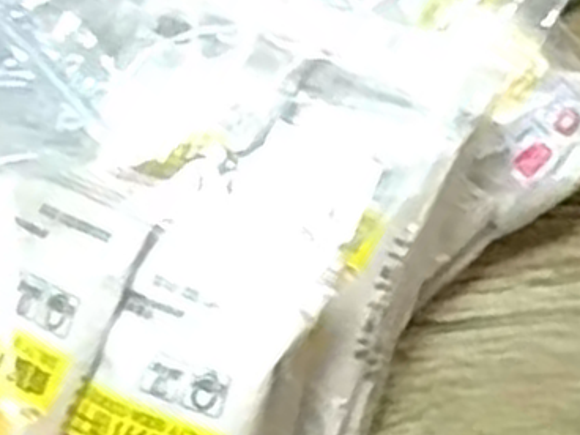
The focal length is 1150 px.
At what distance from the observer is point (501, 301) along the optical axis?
401 millimetres

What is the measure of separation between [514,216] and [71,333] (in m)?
0.154

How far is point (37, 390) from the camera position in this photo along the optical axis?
1.066ft

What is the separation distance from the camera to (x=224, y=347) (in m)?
0.317

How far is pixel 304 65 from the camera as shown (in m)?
0.355

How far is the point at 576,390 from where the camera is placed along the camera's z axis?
15.24 inches

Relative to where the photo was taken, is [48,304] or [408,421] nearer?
[48,304]

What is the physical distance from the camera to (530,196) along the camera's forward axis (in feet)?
1.262

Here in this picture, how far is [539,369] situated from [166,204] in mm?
146

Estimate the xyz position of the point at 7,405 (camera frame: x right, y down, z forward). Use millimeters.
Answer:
(-81, 54, 325)

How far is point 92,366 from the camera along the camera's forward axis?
327 millimetres

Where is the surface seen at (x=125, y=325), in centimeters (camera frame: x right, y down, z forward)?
(-4.7, 3.1, 32.8)

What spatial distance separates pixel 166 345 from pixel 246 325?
24mm

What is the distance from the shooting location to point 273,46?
0.354 m

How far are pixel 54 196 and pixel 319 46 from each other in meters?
0.094

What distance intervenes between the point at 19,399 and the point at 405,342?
0.442 feet

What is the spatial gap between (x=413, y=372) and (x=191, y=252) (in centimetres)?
10.1

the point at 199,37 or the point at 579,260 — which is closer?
the point at 199,37

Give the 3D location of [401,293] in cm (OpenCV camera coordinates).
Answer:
(3.4, 2.3, 35.1)

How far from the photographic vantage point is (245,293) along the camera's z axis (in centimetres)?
32.2
